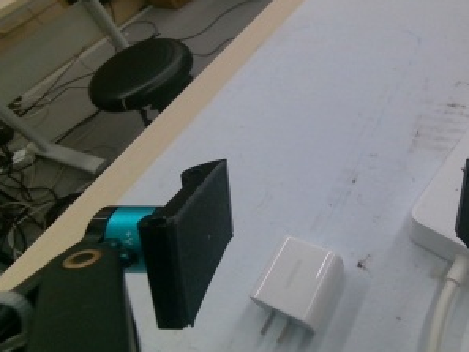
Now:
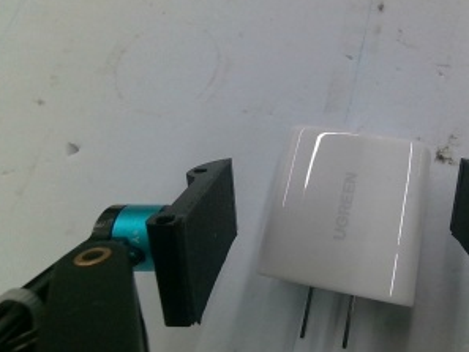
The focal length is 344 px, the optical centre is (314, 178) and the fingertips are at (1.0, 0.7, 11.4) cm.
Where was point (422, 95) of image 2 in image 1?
[360, 231]
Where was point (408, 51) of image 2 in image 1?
[360, 206]
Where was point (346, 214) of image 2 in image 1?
[292, 277]
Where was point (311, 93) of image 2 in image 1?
[305, 220]
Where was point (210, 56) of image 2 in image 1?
[263, 192]
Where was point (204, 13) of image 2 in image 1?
[266, 169]
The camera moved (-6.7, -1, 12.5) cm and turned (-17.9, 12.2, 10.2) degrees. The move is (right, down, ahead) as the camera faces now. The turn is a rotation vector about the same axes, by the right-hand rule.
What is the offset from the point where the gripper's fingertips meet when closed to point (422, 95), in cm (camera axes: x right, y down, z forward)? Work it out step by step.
Match in image 1: (360, 231)
Lens distortion: small
Without the rotation = (360, 231) rotated by (17.9, -12.2, -10.2) degrees = (285, 120)
Shift in x = 285 - 422 = -137 px
Pixels from centre = 285 - 314 = -29 px
Depth = (focal length * move right - pixels from centre * move ahead) / shift = (344 * (-6.7) - (-29) * 12.5) / (-137) = (-2304.8 - (-362.5)) / (-137) = -1942.3 / (-137) = 14.2 cm
Right of the camera = (x - centre x) * depth / focal length = (422 - 314) * 14.2 / 344 = 4.5 cm
Down from the camera = (y - centre y) * depth / focal length = (95 - 178) * 14.2 / 344 = -3.4 cm
Offset = (right, down, depth) - fingertips = (4.5, -3.4, 14.2) - (1.0, 0.7, 11.4) = (3.5, -4.1, 2.8) cm
If I closed now, would that point be between the fingertips? no
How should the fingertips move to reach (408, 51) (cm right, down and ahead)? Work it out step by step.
Match in image 1: (360, 206)
Lens distortion: small
Without the rotation = (360, 206) rotated by (17.9, -12.2, -10.2) degrees = (281, 95)
Shift in x = 281 - 408 = -127 px
Pixels from centre = 281 - 314 = -33 px
Depth = (focal length * move right - pixels from centre * move ahead) / shift = (344 * (-6.7) - (-33) * 12.5) / (-127) = (-2304.8 - (-412.5)) / (-127) = -1892.3 / (-127) = 14.9 cm
Right of the camera = (x - centre x) * depth / focal length = (408 - 314) * 14.9 / 344 = 4.1 cm
Down from the camera = (y - centre y) * depth / focal length = (51 - 178) * 14.9 / 344 = -5.5 cm
Offset = (right, down, depth) - fingertips = (4.1, -5.5, 14.9) - (1.0, 0.7, 11.4) = (3.1, -6.2, 3.5) cm
If I closed now, would that point be between the fingertips? no
